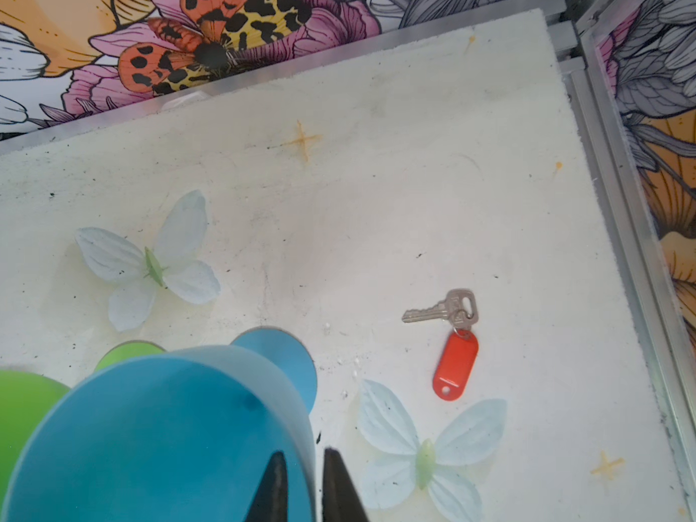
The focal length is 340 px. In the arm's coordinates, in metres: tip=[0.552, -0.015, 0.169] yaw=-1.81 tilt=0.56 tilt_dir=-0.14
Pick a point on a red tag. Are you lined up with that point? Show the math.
Red tag: at (459, 354)
Going straight down, the gripper lands at: (319, 368)
Gap right in the picture: about 0.101 m
Gap up in the picture: about 0.011 m
Picture right, in the arm's axes = (cos(yaw), sin(yaw)) = (cos(-1.81), sin(-1.81)) = (-0.237, -0.972)
Picture up, in the arm's axes = (-sin(yaw), cos(yaw)) = (0.972, -0.237)
Move = gap right * picture right + gap up * picture up = 0.101 * (-0.237, -0.972) + 0.011 * (0.972, -0.237) = (-0.013, -0.101) m
New position = tip + move = (0.552, -0.015) + (-0.013, -0.101) = (0.539, -0.116) m
Distance to move = sqrt((-0.013)^2 + (-0.101)^2) = 0.102 m
Lined up (within 0.02 m)? 0.102 >= 0.02, so no
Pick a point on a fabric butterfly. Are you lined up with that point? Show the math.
Fabric butterfly: at (244, 18)
Going straight down, the gripper lands at: (319, 368)
Gap right in the picture: about -0.053 m
Gap up in the picture: about 0.234 m
Picture right, in the arm's axes = (cos(yaw), sin(yaw)) = (cos(-1.81), sin(-1.81)) = (-0.237, -0.972)
Picture up, in the arm's axes = (-sin(yaw), cos(yaw)) = (0.972, -0.237)
Move = gap right * picture right + gap up * picture up = -0.053 * (-0.237, -0.972) + 0.234 * (0.972, -0.237) = (0.240, -0.004) m
New position = tip + move = (0.552, -0.015) + (0.240, -0.004) = (0.792, -0.019) m
Distance to move = sqrt(0.240^2 + (-0.004)^2) = 0.240 m
Lined up (within 0.02 m)? 0.240 >= 0.02, so no
